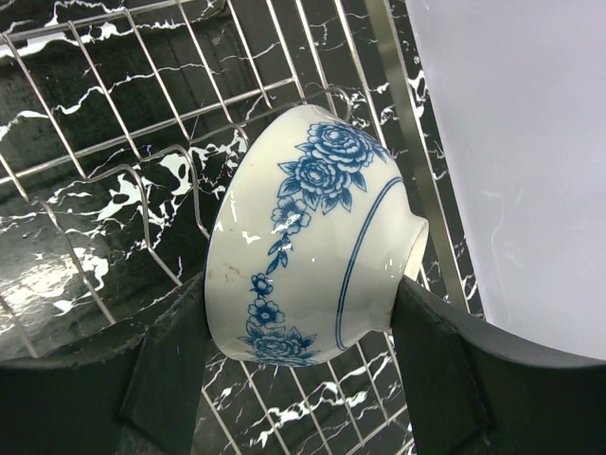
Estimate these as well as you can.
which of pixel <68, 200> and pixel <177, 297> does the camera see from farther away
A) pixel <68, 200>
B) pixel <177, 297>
A) pixel <68, 200>
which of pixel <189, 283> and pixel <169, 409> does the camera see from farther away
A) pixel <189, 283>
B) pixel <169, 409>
A) pixel <189, 283>
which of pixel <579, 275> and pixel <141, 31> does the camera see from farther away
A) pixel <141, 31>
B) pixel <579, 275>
B) pixel <579, 275>
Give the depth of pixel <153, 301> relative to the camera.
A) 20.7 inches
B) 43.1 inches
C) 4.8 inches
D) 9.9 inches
D) 9.9 inches
